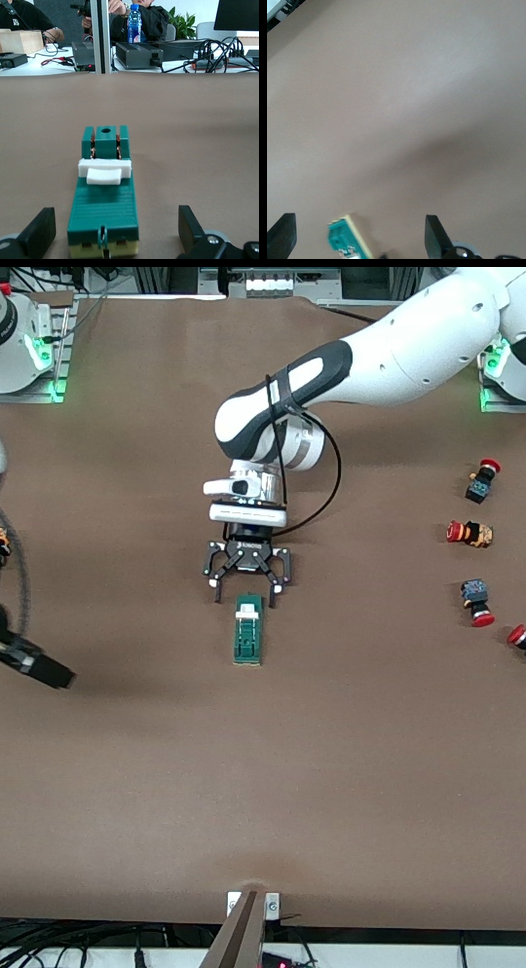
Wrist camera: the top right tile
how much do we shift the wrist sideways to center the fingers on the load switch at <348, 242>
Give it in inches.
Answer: 1.8 in to the left.
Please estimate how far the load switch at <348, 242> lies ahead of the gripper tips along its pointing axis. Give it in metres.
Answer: Roughly 0.261 m.
